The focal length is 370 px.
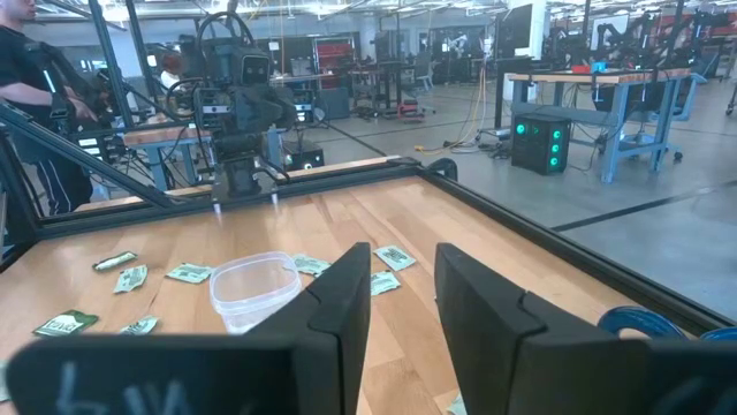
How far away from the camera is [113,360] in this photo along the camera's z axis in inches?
1.31

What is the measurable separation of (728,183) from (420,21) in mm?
3183

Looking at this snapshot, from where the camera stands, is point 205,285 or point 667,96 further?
point 667,96

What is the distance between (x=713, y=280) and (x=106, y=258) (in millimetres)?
2330

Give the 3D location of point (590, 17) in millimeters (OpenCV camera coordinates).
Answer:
(1742, -1479, 2875)

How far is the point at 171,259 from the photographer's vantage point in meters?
0.532

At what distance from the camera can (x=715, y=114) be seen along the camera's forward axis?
4266mm

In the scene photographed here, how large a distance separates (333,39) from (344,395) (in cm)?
447.7

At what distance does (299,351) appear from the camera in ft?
0.111

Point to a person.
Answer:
(23,69)

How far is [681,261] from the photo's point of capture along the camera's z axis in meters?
1.882

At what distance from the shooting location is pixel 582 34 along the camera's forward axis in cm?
276.1

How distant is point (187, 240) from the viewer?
1.942ft

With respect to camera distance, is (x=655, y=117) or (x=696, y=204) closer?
(x=696, y=204)

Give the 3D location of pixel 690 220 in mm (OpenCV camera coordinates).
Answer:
(2016, 89, 2291)

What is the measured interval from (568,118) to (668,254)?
165.4 centimetres

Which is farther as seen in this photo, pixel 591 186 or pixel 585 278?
pixel 591 186

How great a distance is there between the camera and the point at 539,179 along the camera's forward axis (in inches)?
126.15
